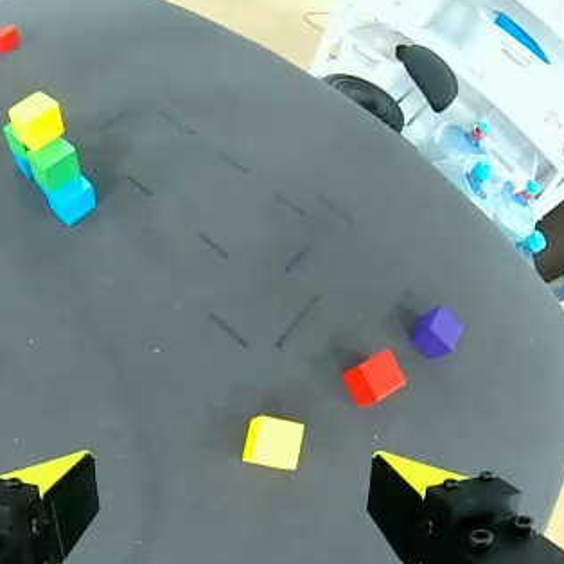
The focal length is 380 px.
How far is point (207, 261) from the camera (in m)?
0.298
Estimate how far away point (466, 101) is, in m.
1.209
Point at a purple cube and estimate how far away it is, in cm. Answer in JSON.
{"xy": [437, 333], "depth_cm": 28.2}
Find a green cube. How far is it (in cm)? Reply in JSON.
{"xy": [52, 162], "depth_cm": 23.4}
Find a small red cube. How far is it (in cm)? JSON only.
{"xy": [6, 40], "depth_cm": 33.2}
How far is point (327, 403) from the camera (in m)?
0.279
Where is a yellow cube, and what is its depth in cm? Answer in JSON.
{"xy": [273, 444], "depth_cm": 23.1}
